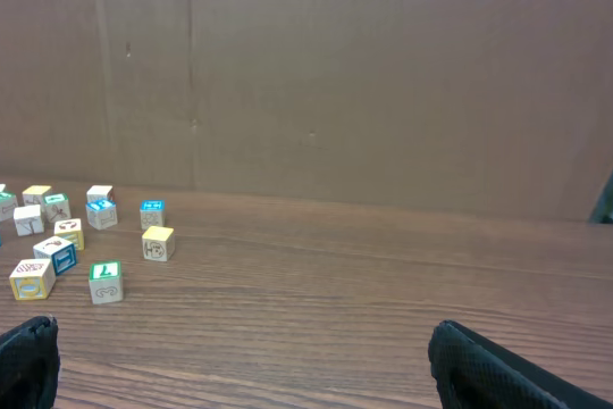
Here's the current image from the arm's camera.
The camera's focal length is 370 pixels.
<question>If the yellow cube seen at (67, 227) were nudged away from the picture's centre line, which way would it travel, right or left?</question>
<answer>left</answer>
<question>In a per-half count of items, which half's total, right or left, does the yellow cube seen at (67, 227) add to?</question>
<answer>left</answer>
